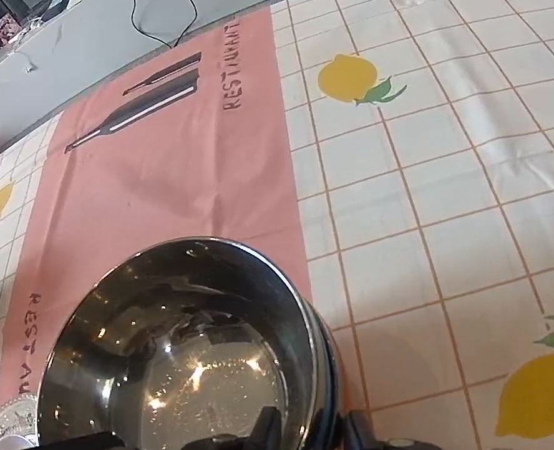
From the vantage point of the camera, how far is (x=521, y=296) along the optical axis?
0.689ft

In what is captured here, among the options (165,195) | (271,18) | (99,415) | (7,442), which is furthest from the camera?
(271,18)

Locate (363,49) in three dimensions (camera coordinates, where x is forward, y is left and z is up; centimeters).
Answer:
(37.2, -6.9, 15.0)

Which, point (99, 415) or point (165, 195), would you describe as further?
point (165, 195)

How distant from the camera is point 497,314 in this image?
0.691 ft

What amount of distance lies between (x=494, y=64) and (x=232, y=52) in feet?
0.820

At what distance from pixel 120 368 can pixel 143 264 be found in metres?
0.046

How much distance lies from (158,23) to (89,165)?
1.158m

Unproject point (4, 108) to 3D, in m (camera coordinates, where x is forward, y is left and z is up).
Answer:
(1.555, 1.050, 0.493)

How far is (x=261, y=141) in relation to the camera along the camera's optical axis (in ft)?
1.150

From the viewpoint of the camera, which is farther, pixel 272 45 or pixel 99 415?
pixel 272 45

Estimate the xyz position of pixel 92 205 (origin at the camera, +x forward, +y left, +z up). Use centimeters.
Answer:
(40.1, 16.7, 2.2)

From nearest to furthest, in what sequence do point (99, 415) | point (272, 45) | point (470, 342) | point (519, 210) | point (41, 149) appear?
point (99, 415)
point (470, 342)
point (519, 210)
point (272, 45)
point (41, 149)

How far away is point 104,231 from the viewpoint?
37.2cm

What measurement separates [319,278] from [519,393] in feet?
0.416

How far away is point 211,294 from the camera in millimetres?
180

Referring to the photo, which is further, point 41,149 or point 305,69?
point 41,149

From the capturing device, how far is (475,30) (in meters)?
0.338

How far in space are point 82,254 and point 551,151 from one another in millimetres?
354

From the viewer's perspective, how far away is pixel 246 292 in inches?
6.74

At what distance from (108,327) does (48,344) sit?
0.189 m

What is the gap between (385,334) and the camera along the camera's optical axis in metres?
0.229

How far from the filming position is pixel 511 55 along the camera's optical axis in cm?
30.7
